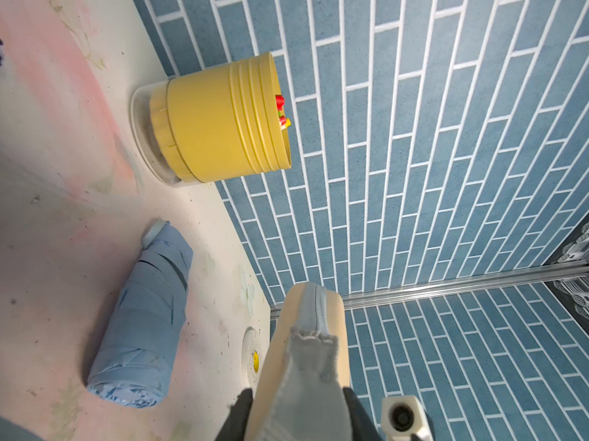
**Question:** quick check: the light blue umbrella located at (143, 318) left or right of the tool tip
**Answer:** Left.

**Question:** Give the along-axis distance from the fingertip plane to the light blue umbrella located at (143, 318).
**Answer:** 9.2 cm.

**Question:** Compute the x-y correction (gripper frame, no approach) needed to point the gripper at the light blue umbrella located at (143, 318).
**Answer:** 11.8 cm left, then 4.8 cm down.

